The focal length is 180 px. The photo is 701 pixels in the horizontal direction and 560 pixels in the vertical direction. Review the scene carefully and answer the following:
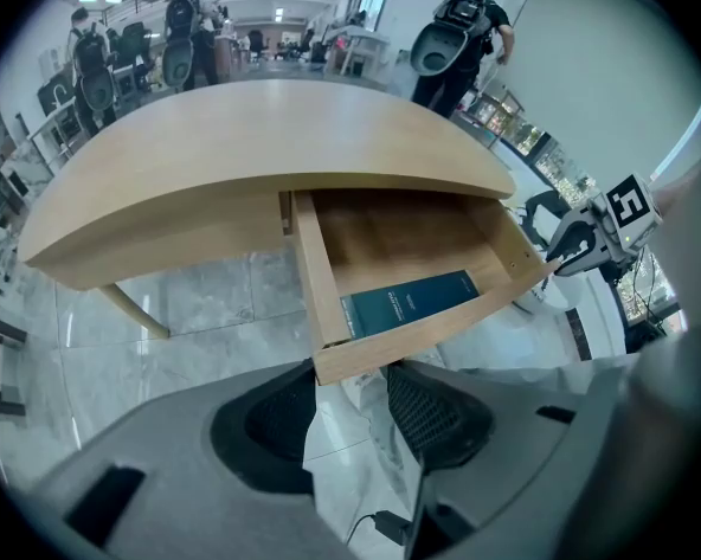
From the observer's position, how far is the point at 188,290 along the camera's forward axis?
17.94 inches

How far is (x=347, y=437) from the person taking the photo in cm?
39.2

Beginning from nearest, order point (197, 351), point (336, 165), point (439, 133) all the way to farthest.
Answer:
point (336, 165)
point (439, 133)
point (197, 351)

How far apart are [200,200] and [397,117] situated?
1.051 feet

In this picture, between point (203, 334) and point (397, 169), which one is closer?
point (397, 169)

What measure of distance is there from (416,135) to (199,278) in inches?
26.76

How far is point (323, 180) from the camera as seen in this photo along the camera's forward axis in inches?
4.82

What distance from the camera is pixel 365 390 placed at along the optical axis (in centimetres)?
38.0

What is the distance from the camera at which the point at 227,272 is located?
1.686 feet

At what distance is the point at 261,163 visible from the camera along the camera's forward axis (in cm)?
10.7

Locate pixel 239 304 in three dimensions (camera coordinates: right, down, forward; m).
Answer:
(-0.326, 0.076, 0.480)

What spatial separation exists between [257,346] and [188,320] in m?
0.233

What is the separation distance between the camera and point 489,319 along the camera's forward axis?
2.157ft

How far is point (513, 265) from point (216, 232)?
0.431 meters

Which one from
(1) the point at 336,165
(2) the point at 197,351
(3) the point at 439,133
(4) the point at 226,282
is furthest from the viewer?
(4) the point at 226,282

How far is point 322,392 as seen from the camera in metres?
0.431

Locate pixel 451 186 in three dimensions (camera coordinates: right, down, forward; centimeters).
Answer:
(11.1, -10.1, 16.7)

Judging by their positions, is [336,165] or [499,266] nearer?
[336,165]

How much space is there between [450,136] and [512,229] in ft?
0.692

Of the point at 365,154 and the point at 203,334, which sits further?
the point at 203,334

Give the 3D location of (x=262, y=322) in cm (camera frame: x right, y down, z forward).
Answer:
(-24.9, 12.3, 47.3)

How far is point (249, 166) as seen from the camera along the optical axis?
0.104 metres
